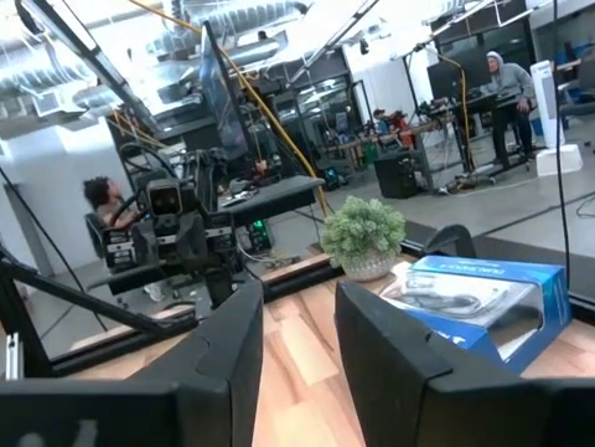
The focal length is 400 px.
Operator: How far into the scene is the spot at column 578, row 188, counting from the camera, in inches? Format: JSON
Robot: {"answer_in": 141.0}
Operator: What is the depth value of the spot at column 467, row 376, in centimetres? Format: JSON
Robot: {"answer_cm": 6.0}
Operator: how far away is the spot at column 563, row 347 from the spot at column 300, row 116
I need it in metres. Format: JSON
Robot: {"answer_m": 5.156}
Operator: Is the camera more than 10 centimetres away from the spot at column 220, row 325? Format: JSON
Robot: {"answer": false}
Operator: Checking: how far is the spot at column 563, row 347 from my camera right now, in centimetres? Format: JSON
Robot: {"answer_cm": 41.5}
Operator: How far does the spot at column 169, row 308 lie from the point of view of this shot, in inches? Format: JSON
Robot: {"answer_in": 35.4}
